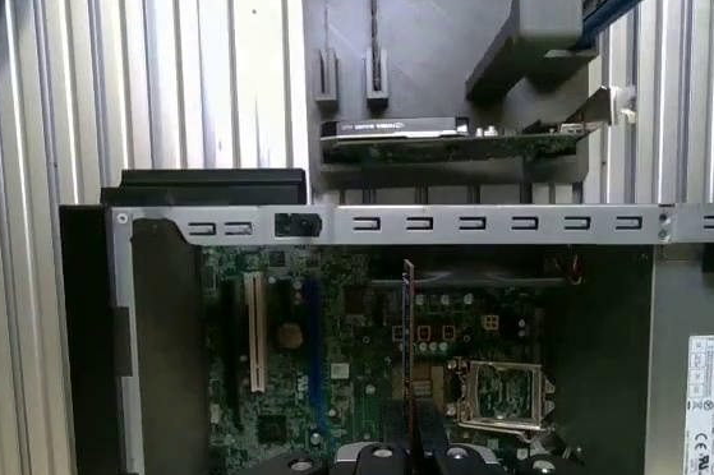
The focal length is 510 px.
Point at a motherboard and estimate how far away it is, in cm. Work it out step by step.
Location: (304, 339)
Endpoints: (207, 365), (540, 353)
Apparent size = √((540 − 207)² + (365 − 353)²) = 333 px
True size ≈ 25.0 cm
Distance = focal length × true size / apparent size = 510 × 25.0 / 333 = 38.3 cm
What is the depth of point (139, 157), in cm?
37.3
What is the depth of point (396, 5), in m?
0.356
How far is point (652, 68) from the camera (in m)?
0.371
